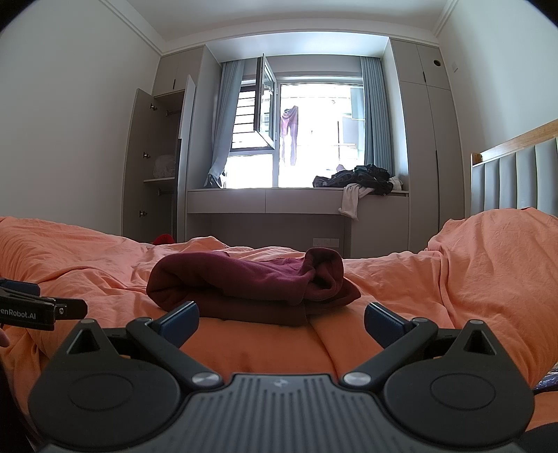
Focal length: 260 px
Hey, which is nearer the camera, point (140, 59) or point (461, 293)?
point (461, 293)

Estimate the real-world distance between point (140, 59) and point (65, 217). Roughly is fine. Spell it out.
one hundred sixty-seven centimetres

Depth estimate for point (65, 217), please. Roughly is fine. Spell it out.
one hundred thirty-six centimetres

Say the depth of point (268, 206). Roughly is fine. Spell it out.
two hundred three centimetres

